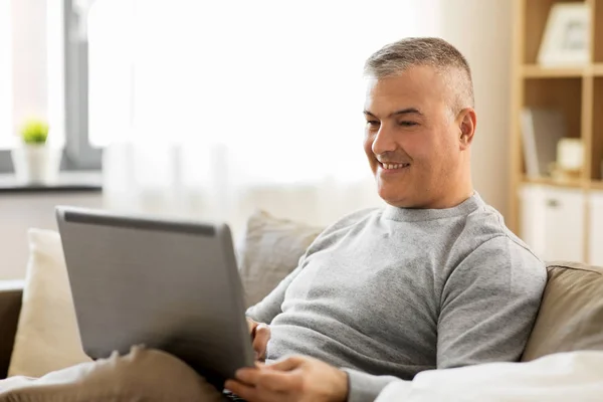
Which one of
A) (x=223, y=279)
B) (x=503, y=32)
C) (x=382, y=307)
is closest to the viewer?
(x=223, y=279)

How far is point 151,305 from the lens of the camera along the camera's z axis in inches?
57.1

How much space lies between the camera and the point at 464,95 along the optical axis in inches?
72.3

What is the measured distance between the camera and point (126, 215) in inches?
56.2

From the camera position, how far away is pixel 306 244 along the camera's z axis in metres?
2.28

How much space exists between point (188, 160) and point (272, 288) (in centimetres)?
135

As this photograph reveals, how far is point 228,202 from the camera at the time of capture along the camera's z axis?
11.7 ft

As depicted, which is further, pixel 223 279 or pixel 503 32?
pixel 503 32

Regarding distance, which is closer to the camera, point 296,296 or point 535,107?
point 296,296

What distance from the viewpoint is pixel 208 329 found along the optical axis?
1.40 m

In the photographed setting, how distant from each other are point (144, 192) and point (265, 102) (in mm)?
542

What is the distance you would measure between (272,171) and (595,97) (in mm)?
1161

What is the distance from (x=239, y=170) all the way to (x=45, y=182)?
669mm

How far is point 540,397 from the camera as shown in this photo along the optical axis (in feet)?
4.32

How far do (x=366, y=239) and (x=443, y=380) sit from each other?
1.77 ft

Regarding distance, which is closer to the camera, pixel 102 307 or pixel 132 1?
pixel 102 307

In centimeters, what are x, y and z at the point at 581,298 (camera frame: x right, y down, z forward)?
(44, 16, 161)

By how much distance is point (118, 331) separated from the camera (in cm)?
155

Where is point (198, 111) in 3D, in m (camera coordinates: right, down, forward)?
(-0.36, -0.31, 3.53)

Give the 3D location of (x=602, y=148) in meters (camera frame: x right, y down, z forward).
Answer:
(1.06, -0.19, 3.55)

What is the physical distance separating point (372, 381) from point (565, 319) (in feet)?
1.07

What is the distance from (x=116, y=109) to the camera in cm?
351

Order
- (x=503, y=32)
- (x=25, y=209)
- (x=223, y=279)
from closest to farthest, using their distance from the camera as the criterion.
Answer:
(x=223, y=279)
(x=25, y=209)
(x=503, y=32)
